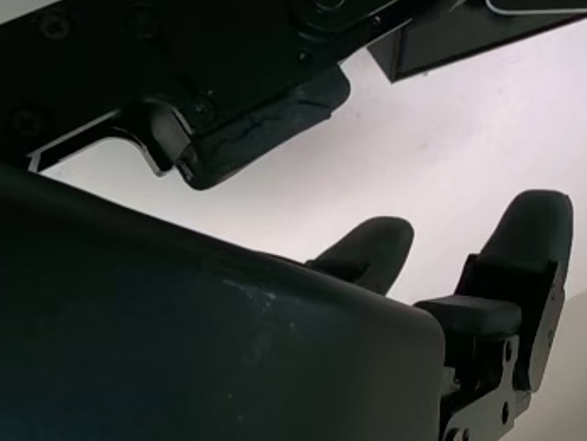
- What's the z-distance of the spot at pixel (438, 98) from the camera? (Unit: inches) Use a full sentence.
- Relative to the camera, the spot at pixel (438, 98) sits at a depth of 11.6 inches.
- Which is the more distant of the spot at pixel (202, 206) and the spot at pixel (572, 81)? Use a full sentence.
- Of the spot at pixel (202, 206) and the spot at pixel (572, 81), the one with the larger depth is the spot at pixel (572, 81).
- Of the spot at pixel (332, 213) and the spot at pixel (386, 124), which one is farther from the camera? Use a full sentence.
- Between the spot at pixel (386, 124) and the spot at pixel (332, 213), the greater distance from the camera belongs to the spot at pixel (332, 213).
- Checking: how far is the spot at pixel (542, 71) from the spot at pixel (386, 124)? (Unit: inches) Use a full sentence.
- Taking depth into account, the spot at pixel (542, 71) and the spot at pixel (386, 124) are 3.5 inches apart.
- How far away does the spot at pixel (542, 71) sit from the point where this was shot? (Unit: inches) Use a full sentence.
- Along the camera's viewing axis, the spot at pixel (542, 71) is 12.3 inches out.
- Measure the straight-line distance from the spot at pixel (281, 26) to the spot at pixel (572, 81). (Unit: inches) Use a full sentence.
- Taking depth into account, the spot at pixel (281, 26) and the spot at pixel (572, 81) are 11.6 inches apart.
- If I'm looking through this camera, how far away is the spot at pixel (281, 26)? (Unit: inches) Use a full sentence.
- The distance between the lens and the spot at pixel (281, 26) is 3.4 inches.
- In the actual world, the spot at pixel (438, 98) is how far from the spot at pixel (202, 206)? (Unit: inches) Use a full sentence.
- Going straight from the spot at pixel (438, 98) to the spot at pixel (202, 206) covers 4.5 inches.
